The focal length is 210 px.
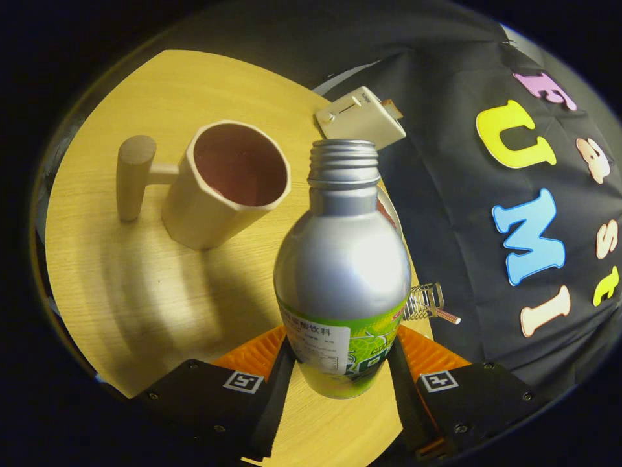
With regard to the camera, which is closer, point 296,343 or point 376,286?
point 376,286

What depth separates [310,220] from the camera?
0.085m

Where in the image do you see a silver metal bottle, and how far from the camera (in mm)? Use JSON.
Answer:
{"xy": [343, 259], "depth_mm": 74}

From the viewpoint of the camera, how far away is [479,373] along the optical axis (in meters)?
0.049

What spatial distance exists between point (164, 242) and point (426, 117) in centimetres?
88.4

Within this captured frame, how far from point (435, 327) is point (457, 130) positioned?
857 mm

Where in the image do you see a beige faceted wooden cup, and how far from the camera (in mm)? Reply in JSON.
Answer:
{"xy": [229, 185], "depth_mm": 221}

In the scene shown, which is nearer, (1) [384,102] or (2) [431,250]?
(1) [384,102]

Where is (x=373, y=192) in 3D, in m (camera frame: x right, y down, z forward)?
(0.025, -0.019, 0.081)

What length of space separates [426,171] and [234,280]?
71.3 centimetres

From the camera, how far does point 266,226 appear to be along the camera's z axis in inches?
11.25

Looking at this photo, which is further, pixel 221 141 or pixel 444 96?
pixel 444 96

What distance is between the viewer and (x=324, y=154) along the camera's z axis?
75 millimetres

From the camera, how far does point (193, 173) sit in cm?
11.8

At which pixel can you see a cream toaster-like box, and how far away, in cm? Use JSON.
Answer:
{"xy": [359, 118], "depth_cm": 40.2}

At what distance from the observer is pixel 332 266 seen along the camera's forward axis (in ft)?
0.243

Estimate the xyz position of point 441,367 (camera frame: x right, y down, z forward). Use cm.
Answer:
(6.0, 7.6, 6.8)

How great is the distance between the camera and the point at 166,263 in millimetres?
181

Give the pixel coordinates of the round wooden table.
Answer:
[138, 285]

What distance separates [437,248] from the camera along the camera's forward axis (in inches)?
25.00

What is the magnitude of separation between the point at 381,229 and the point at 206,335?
20.6cm
